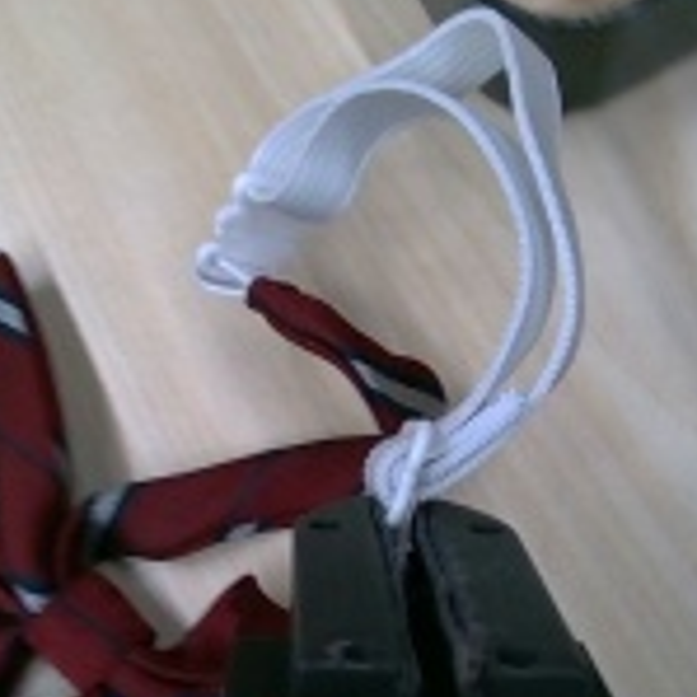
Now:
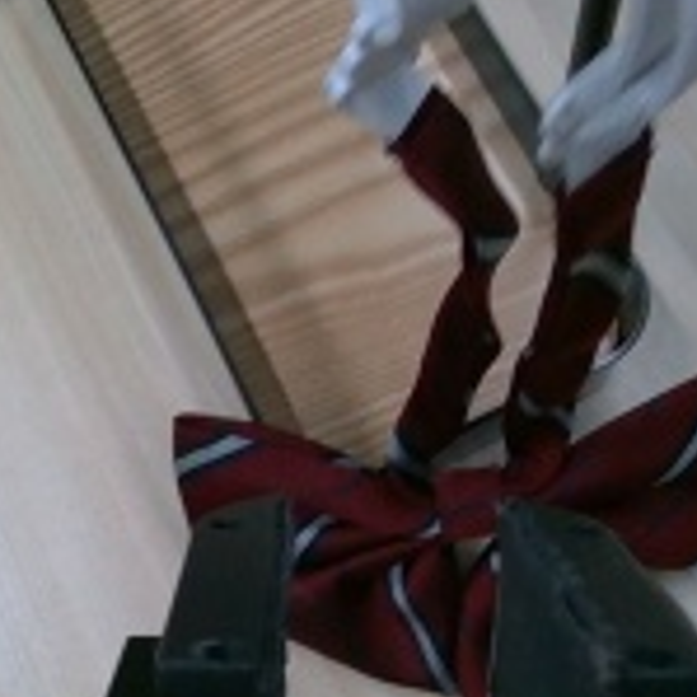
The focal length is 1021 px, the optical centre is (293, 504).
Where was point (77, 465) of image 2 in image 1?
[152, 89]
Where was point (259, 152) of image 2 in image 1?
out of view
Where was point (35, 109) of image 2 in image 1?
out of view
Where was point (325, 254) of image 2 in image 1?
out of view
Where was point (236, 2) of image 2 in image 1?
out of view
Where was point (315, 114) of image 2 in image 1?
out of view
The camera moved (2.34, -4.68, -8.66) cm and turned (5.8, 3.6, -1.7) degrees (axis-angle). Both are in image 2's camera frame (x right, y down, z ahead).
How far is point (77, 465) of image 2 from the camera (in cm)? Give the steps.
Match in image 1: (152, 89)
Lens distortion: small
With the camera's turn undone = (152, 89) rotated by (-5.8, -3.6, 1.7) degrees = (103, 197)
Shift in y = 197 - 465 = -268 px
Pixels from centre = 197 - 504 = -307 px
Depth = (focal length * move down - pixels from centre * move ahead) / shift = (1021 * (-4.68) - (-307) * (-8.66)) / (-268) = (-4778.28 - 2658.62) / (-268) = -7436.9 / (-268) = 27.7 cm
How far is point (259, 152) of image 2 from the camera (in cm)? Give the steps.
Match in image 1: out of view, so can't triangulate
Estimated depth: about 27.7 cm
